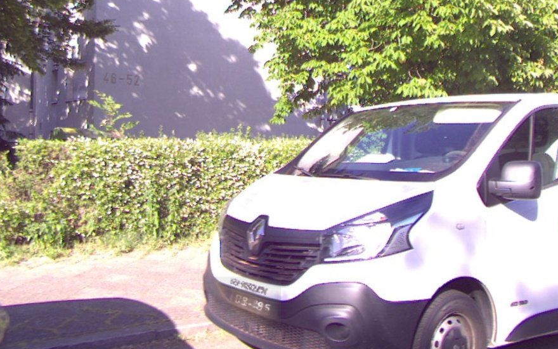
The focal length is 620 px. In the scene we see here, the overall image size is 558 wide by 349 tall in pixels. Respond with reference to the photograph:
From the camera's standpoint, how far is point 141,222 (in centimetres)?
804

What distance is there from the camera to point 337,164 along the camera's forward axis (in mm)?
4448

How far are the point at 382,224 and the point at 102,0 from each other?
15908mm

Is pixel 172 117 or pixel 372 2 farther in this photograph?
pixel 172 117

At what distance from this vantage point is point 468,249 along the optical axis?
396 centimetres

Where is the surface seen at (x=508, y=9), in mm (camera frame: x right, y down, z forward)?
(3295, -2309, 9376)

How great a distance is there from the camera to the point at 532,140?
16.8 ft

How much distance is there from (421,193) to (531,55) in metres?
8.79

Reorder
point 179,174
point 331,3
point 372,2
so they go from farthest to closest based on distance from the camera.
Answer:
point 331,3
point 372,2
point 179,174

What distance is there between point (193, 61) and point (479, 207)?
16467 millimetres

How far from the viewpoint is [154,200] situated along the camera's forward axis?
8.06 m

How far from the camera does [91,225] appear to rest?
7814mm

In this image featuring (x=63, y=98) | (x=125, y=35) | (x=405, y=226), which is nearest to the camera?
(x=405, y=226)

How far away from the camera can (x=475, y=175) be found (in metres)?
4.06

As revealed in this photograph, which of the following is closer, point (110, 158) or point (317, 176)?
point (317, 176)

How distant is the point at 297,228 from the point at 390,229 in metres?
0.55

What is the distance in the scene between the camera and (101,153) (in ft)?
25.0

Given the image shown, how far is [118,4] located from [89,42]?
1429 millimetres

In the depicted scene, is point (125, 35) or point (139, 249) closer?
point (139, 249)

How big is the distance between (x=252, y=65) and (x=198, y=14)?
257 centimetres

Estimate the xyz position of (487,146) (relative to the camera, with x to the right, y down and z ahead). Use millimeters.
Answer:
(1300, -172, 4105)

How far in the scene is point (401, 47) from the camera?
10.3m

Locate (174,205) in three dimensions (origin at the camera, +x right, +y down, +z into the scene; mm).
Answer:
(-1414, 396, 8294)
